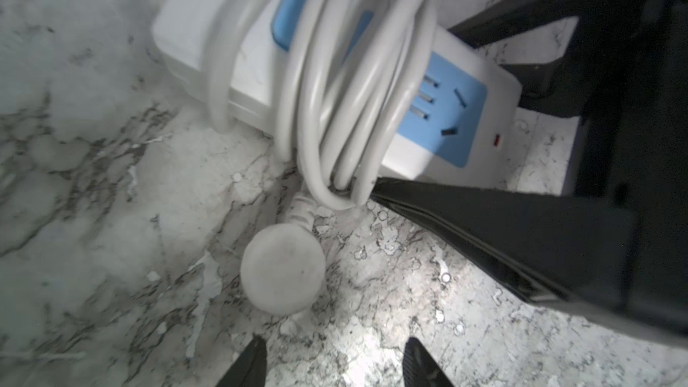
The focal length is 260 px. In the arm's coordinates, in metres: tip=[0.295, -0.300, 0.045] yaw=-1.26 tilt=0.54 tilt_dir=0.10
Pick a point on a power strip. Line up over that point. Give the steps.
Power strip: at (447, 144)
Going straight down, the gripper lands at: (322, 317)
Gap right in the picture ≈ 0.043 m
Gap up in the picture ≈ 0.071 m
Picture right, in the arm's axes = (cos(yaw), sin(yaw)) = (cos(-1.26), sin(-1.26)) = (0.306, -0.952)
Picture up, in the arm's axes = (-sin(yaw), cos(yaw)) = (0.952, 0.306)
Move = gap right × picture right + gap up × picture up = 0.043 × (0.306, -0.952) + 0.071 × (0.952, 0.306) = (0.081, -0.019) m
Goal = tip + move = (0.295, -0.300) + (0.081, -0.019) = (0.376, -0.319) m
Length of the move = √(0.081² + (-0.019)²) = 0.083 m
Lined up already (within 0.02 m)? 0.083 ≥ 0.02, so no
